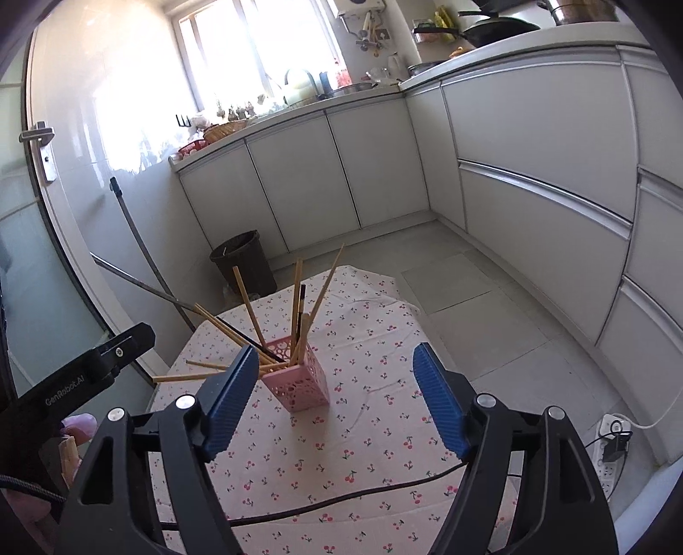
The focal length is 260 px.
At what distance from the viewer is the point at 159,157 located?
956 mm

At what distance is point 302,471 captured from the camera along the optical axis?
0.290 m

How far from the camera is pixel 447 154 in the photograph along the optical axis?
92.0 centimetres

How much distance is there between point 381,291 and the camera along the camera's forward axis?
0.642 m

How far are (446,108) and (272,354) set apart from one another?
3.201 ft

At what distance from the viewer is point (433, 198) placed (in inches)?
49.79

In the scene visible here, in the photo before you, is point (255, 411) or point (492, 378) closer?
point (255, 411)

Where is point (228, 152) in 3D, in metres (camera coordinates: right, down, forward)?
(-0.526, -0.631, 1.089)

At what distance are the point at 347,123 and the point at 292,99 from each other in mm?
594

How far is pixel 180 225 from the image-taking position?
107.2 cm

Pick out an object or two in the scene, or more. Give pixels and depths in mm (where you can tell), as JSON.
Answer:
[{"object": "pink perforated holder", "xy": [299, 382], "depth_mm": 349}, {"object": "black cable", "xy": [341, 498]}, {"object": "cherry-print tablecloth", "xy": [384, 427], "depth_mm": 318}, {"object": "power strip", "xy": [606, 469]}]

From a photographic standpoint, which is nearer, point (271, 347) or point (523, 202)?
point (271, 347)

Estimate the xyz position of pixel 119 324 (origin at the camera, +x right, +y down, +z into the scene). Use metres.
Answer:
(-0.534, 0.103, 0.478)

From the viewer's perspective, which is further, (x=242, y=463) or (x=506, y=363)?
(x=506, y=363)

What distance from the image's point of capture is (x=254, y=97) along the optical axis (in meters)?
1.452

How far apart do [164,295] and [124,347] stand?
0.698m

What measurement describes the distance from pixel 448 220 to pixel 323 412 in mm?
1181

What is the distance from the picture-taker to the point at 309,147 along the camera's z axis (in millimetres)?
1132
